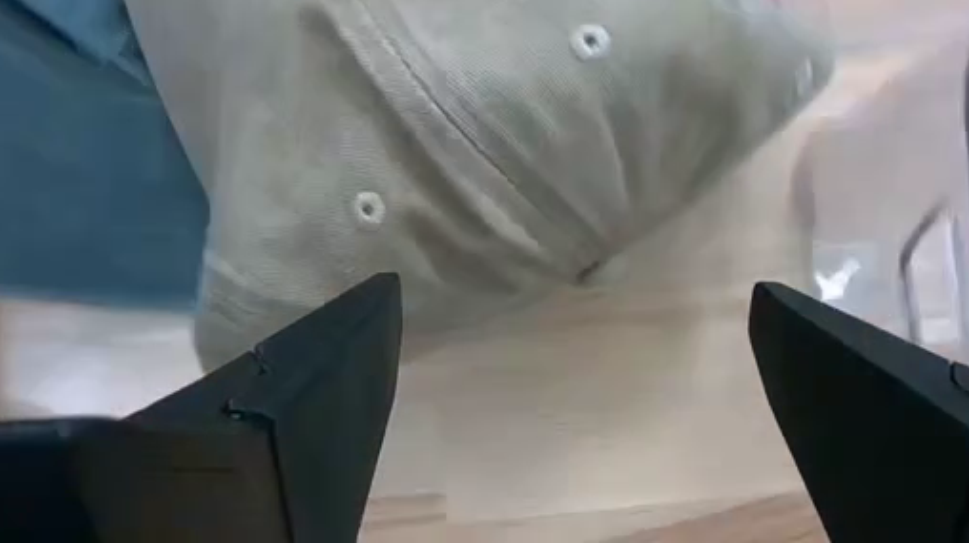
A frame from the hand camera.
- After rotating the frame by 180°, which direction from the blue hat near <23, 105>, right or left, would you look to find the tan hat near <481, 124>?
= left
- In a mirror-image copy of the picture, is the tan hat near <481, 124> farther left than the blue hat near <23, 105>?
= yes
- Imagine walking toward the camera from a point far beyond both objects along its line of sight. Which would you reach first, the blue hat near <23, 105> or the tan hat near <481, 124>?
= the blue hat
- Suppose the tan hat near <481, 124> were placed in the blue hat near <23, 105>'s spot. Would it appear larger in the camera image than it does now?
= no
